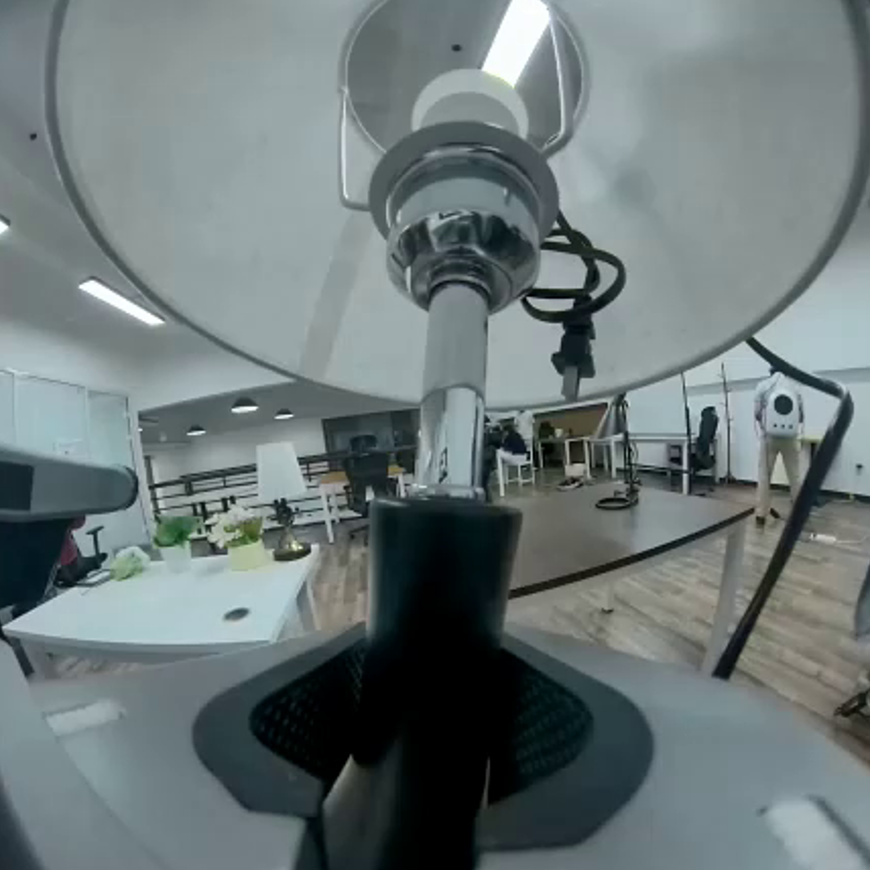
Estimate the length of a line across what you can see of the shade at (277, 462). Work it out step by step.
Real size ≈ 16.5 cm
Endpoints: (274, 444), (283, 497)
Size in pixels = sqrt((283 - 274)^2 + (497 - 444)^2) = 54 px
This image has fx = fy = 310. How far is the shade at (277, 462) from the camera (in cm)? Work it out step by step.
Distance from the camera = focal length * real size / size in pixels = 310 * 16.5 / 54 = 94.7 cm
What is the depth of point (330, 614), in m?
1.85
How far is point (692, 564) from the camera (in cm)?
183.6
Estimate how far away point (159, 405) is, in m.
3.42
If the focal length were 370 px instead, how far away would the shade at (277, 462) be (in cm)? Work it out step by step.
Distance from the camera = focal length * real size / size in pixels = 370 * 16.5 / 54 = 113.1 cm
